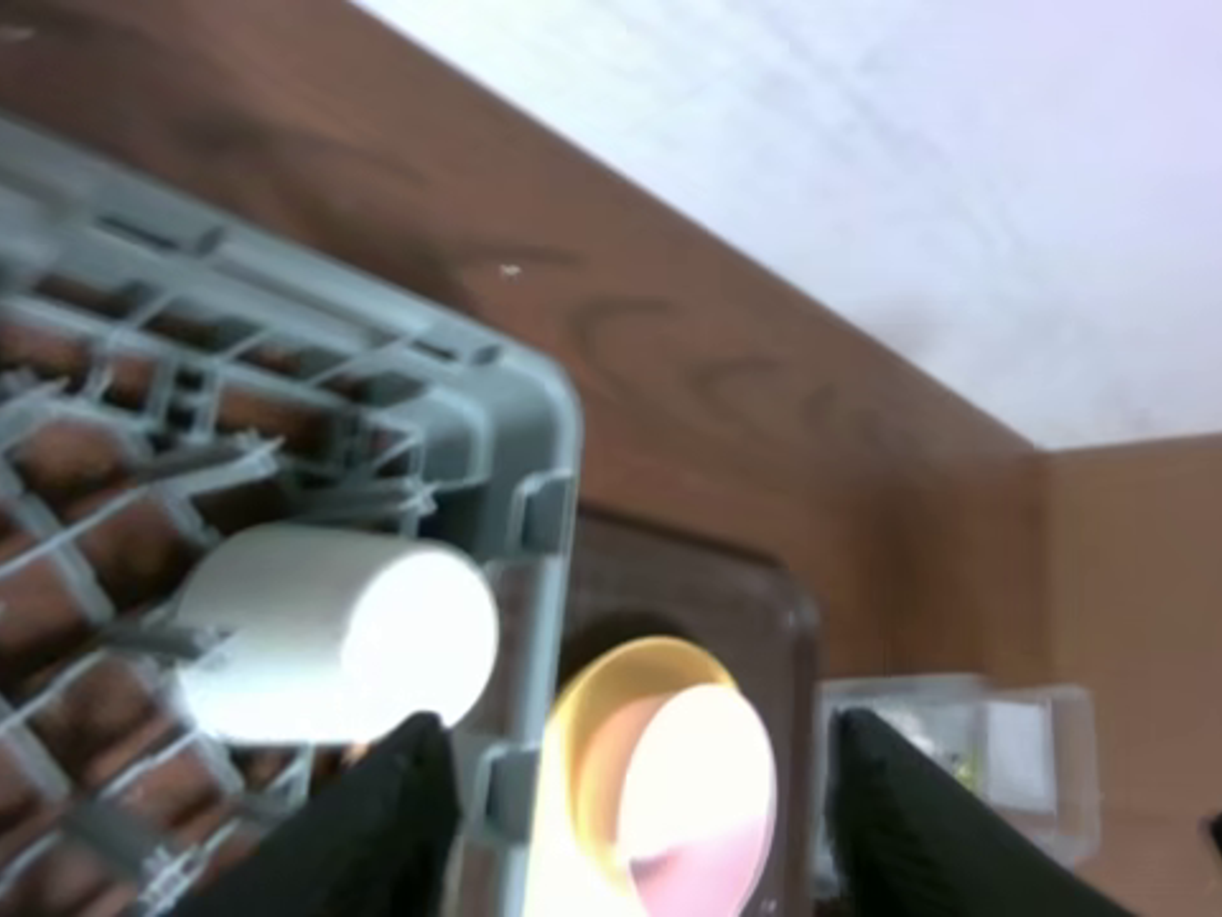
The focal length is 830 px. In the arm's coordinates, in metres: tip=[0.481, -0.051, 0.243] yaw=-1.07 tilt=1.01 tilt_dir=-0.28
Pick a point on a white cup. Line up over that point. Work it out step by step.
White cup: at (352, 612)
Going straight down, the gripper lands at: (39, 662)
Error right in the image ≈ 0.048 m
Error up in the image ≈ 0.016 m
Image right, in the arm's axes = (cos(yaw), sin(yaw)) = (cos(-1.07), sin(-1.07)) = (0.480, -0.877)
Image up, in the arm's axes = (-sin(yaw), cos(yaw)) = (0.877, 0.480)
Move = error right × image right + error up × image up = 0.048 × (0.480, -0.877) + 0.016 × (0.877, 0.480) = (0.037, -0.034) m
Target = tip + move = (0.481, -0.051) + (0.037, -0.034) = (0.518, -0.085) m
Length of the move = √(0.037² + (-0.034)²) = 0.050 m
Lined up before the move (within 0.02 m)? 0.050 ≥ 0.02, so no
